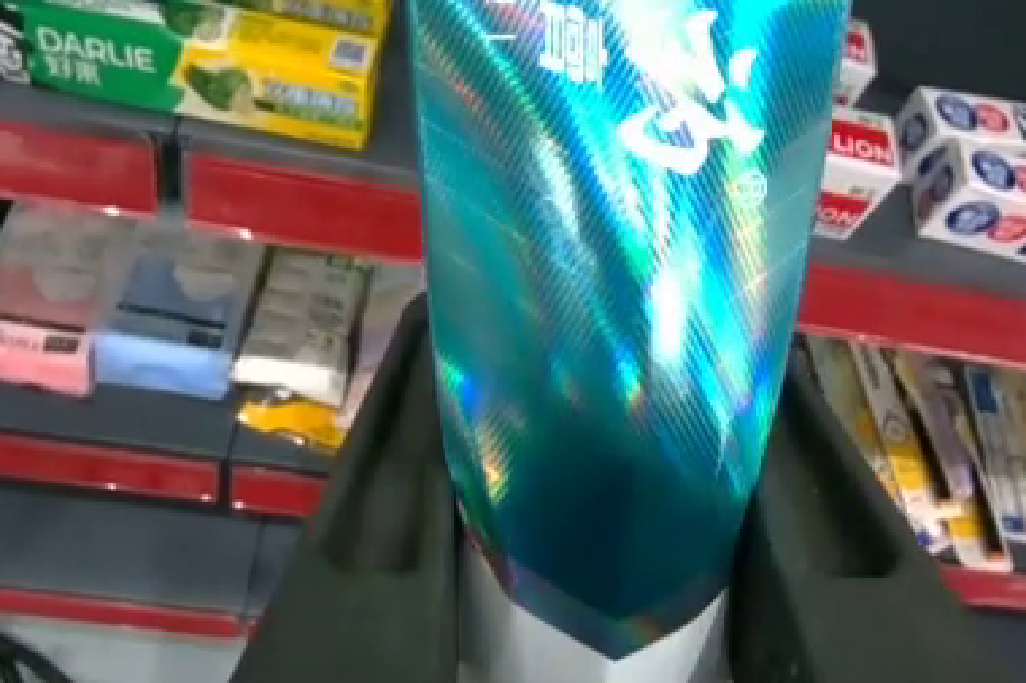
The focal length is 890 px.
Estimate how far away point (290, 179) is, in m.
0.441
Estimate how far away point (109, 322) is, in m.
0.801
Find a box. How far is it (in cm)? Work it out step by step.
Location: (193, 58)
Endpoints: (153, 110), (175, 2)
Apparent size = √((175 - 153)² + (110 - 2)²) = 110 px
Physical size ≈ 5.3 cm
Depth = focal length · physical size / apparent size = 890 · 5.3 / 110 = 42.9 cm
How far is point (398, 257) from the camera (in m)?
0.467
